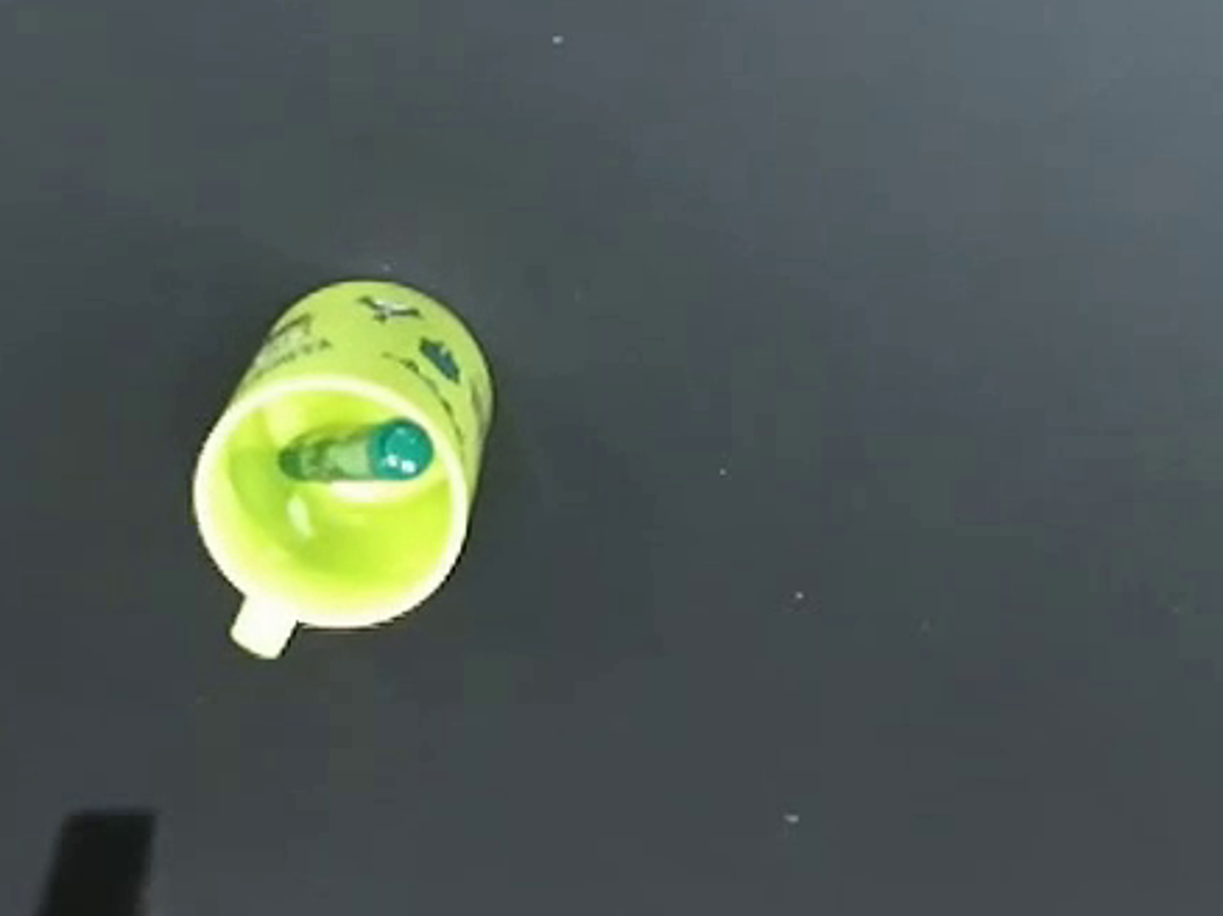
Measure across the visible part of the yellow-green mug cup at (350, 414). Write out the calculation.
True span ≈ 11.9 cm
Edge pixels: (303, 622), (381, 282)
Span in pixels = √((381 − 303)² + (622 − 282)²) = 349 px
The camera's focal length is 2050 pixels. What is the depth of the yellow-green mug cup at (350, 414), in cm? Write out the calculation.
Distance = focal length × true span / span in pixels = 2050 × 11.9 / 349 = 69.9 cm
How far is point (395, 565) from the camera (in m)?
0.661
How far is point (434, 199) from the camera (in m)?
0.687
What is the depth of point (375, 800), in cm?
81.2
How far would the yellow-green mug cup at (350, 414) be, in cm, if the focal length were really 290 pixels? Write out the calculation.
Distance = focal length × true span / span in pixels = 290 × 11.9 / 349 = 9.9 cm
